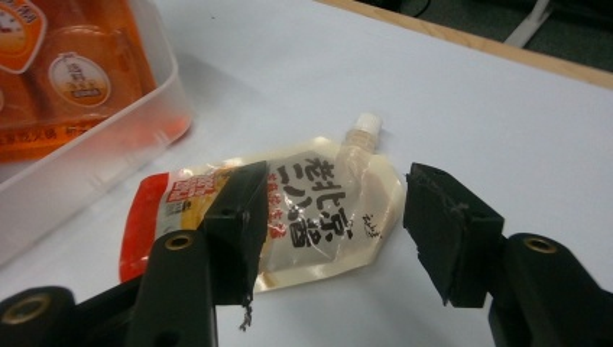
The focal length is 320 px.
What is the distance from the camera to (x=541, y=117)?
218 mm

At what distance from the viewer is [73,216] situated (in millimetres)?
205

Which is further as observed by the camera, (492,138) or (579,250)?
(492,138)

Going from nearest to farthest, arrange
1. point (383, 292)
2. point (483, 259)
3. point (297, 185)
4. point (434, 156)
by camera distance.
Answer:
point (483, 259) < point (383, 292) < point (297, 185) < point (434, 156)

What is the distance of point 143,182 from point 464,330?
20.1cm

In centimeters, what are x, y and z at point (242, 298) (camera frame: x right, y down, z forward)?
(-1.6, 3.1, 7.8)

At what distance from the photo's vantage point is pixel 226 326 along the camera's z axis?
15.9 centimetres

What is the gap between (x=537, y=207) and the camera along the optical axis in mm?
180

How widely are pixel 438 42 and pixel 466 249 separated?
26.0 centimetres

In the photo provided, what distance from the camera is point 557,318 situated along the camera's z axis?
49mm

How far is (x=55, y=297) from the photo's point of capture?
0.06 meters

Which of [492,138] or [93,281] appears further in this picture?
[492,138]

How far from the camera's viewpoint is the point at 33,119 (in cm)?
22.2

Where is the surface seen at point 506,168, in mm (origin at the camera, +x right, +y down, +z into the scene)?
(127, -3, 197)

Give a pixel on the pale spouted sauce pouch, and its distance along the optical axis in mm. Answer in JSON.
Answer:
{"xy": [318, 217], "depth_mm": 174}

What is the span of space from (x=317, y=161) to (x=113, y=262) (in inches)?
5.40

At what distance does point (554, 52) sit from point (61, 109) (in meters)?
1.53

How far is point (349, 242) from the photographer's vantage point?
16.8 cm
